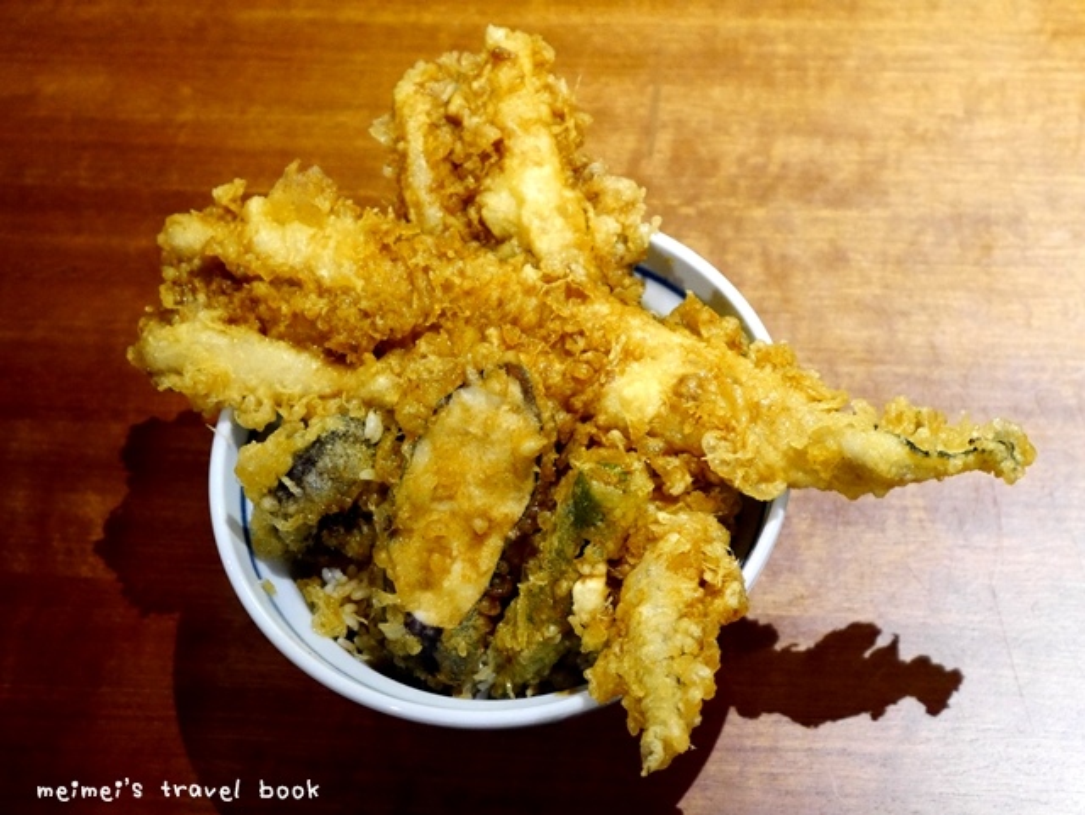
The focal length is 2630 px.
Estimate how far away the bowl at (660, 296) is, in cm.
72.4
